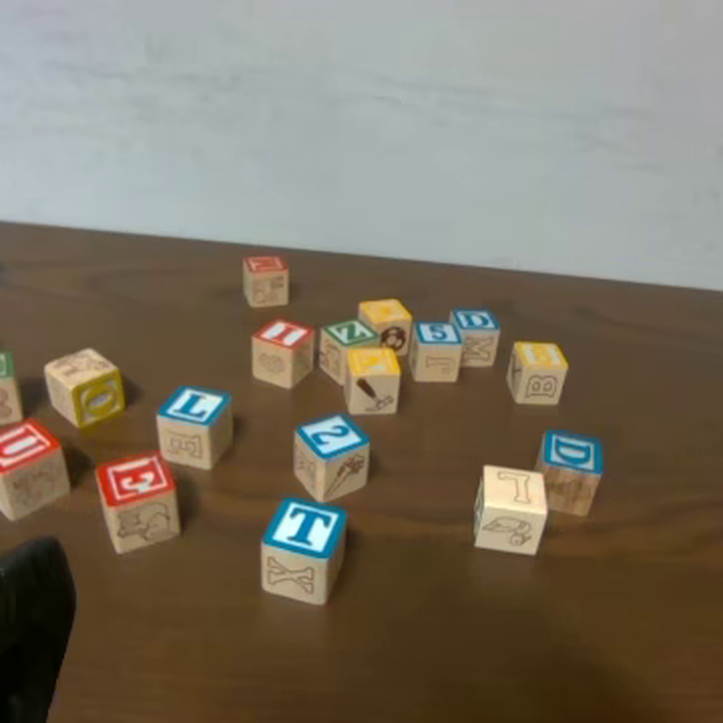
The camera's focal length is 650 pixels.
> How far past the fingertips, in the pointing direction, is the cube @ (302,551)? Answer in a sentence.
Along the tool axis, the cube @ (302,551) sits beyond the tool tip by 14.2 centimeters.
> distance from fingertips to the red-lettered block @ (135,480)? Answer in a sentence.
From the end effector fingertips to the red-lettered block @ (135,480) it is 23.6 centimeters.
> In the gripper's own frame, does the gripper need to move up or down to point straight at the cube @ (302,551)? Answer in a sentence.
To aim directly at the cube @ (302,551), the end effector must shift, in its own frame, down.
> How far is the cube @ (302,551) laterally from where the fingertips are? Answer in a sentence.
For the fingers to line up with the cube @ (302,551), the hand should shift 4.0 centimeters to the left.
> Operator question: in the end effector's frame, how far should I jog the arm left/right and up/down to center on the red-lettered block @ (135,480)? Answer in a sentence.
To center the red-lettered block @ (135,480) on the tool axis, the gripper moves 12.0 centimeters to the left and 10.3 centimeters down.
